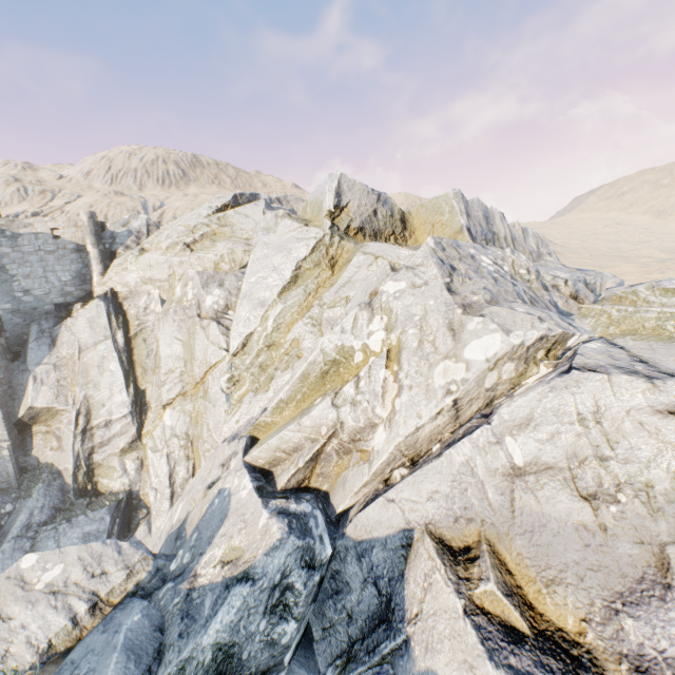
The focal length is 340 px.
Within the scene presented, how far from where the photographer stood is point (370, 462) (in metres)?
7.11

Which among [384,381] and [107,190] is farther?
[107,190]

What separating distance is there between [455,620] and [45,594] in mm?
9108

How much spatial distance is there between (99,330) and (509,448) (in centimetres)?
2544

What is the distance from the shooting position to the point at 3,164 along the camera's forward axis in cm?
7900

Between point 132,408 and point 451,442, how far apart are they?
20771 millimetres

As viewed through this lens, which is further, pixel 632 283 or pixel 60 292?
pixel 632 283

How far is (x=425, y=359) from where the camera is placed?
728 centimetres

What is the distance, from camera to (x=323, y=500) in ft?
27.2

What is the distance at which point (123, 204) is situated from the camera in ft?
199

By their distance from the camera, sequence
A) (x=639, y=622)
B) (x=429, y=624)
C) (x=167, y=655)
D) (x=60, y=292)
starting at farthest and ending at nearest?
(x=60, y=292)
(x=167, y=655)
(x=429, y=624)
(x=639, y=622)

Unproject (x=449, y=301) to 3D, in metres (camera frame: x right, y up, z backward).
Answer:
(2.65, 0.86, -7.97)

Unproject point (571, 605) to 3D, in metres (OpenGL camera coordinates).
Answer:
(2.96, -3.40, -4.27)

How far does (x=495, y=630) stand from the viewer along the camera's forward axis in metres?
4.05

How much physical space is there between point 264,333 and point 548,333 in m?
11.5

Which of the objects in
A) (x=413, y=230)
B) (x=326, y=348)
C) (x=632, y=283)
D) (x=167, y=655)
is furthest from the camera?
(x=632, y=283)

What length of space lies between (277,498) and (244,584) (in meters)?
2.01

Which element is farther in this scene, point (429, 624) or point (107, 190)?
point (107, 190)

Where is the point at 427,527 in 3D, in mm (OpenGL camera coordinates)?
(1526, -3221, -5711)

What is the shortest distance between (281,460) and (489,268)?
8.67 metres

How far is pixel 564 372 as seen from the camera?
18.0 feet

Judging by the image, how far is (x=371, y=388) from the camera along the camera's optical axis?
7641mm

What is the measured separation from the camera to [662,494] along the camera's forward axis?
165 inches
